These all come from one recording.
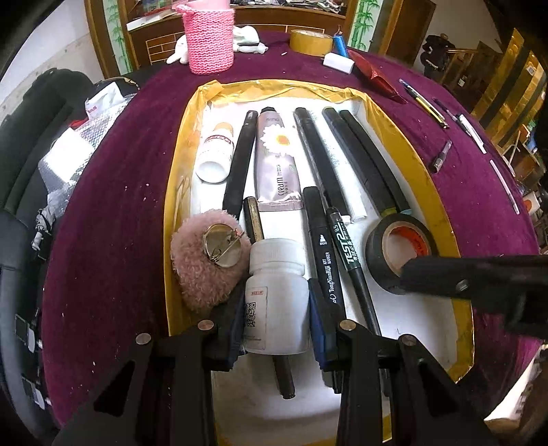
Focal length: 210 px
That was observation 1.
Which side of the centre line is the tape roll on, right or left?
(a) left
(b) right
b
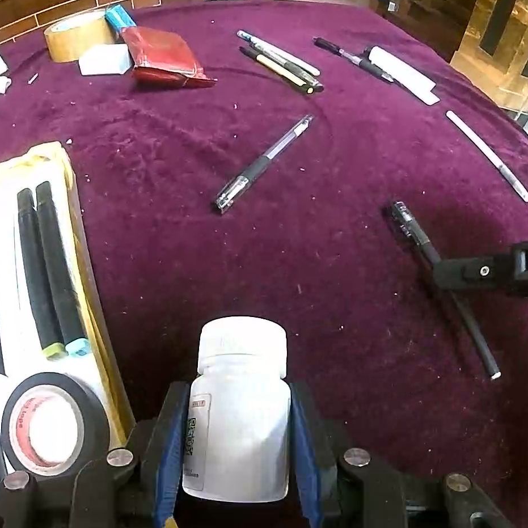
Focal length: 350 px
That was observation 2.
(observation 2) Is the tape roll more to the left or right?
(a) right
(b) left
b
